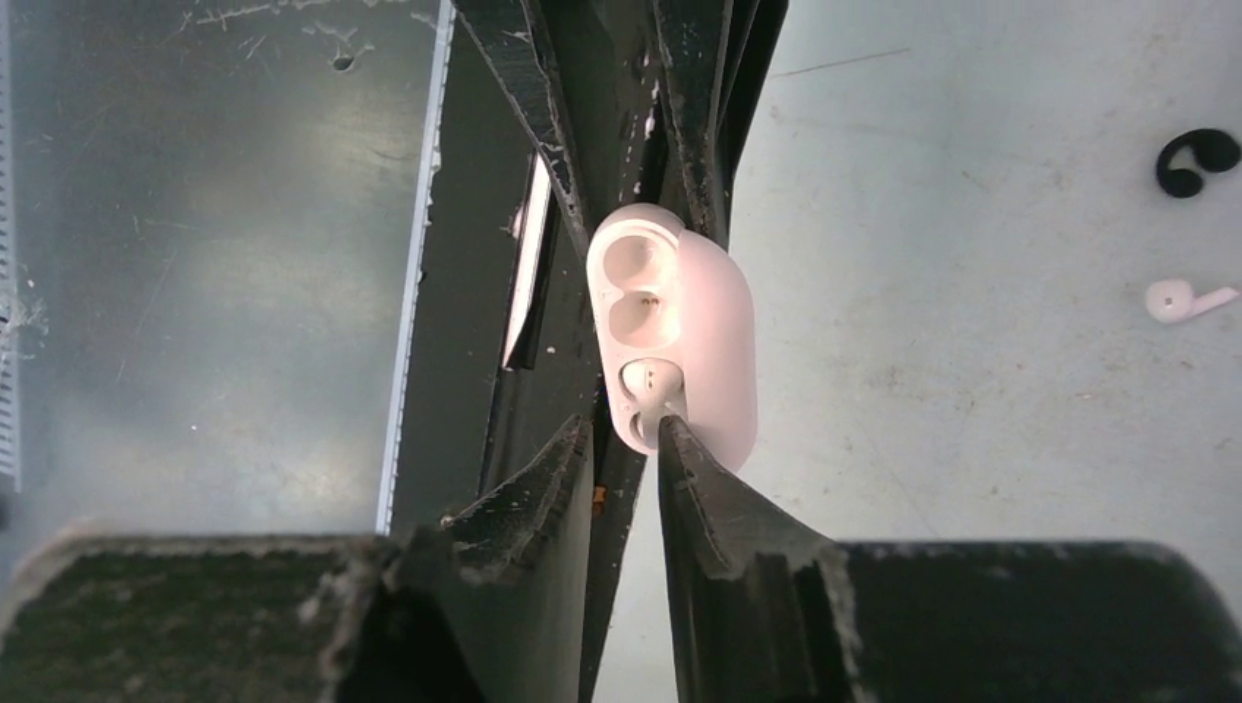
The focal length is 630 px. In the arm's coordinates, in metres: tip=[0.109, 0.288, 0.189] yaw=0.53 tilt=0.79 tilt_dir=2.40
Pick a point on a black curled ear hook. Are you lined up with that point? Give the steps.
Black curled ear hook: pixel (1213, 147)
Spot straight below the gripper: (627, 424)
Offset right in the image ≈ 0.191 m
Offset up in the image ≈ 0.082 m
Image right, in the arm's axes = (cos(yaw), sin(yaw)) = (cos(0.53), sin(0.53)) = (0.863, 0.506)
Image up, in the arm's axes = (-sin(yaw), cos(yaw)) = (-0.506, 0.863)
Move = offset right · image right + offset up · image up = 0.191 · (0.863, 0.506) + 0.082 · (-0.506, 0.863) = (0.123, 0.167) m
New position = tip + move = (0.109, 0.288) + (0.123, 0.167) = (0.232, 0.455) m
Length of the move = √(0.123² + 0.167²) = 0.207 m
Lined up (within 0.02 m)? 0.207 ≥ 0.02, so no
